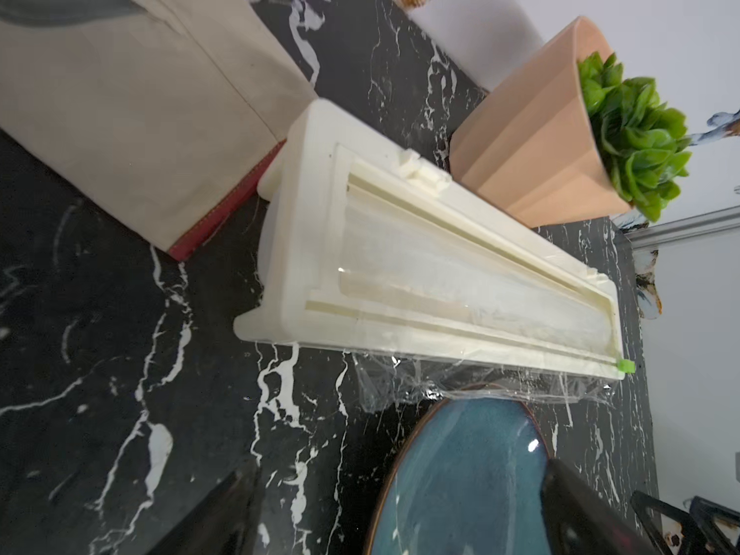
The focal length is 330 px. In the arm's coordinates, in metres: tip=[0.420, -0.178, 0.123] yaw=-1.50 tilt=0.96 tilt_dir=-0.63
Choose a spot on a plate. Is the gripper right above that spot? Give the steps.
Plate: at (458, 528)
Where the gripper would land: (263, 429)
Error right in the image ~ 0.138 m
Error up in the image ~ -0.077 m
Image right, in the arm's axes = (cos(yaw), sin(yaw)) = (cos(-1.50), sin(-1.50)) = (0.071, -0.997)
Image up, in the arm's axes = (-sin(yaw), cos(yaw)) = (0.997, 0.071)
Move = error right * image right + error up * image up = 0.138 * (0.071, -0.997) + (-0.077) * (0.997, 0.071) = (-0.067, -0.143) m
New position = tip + move = (0.420, -0.178) + (-0.067, -0.143) = (0.353, -0.321) m
Distance to move = sqrt((-0.067)**2 + (-0.143)**2) = 0.158 m
Lined up (within 0.02 m)? 0.158 >= 0.02, so no
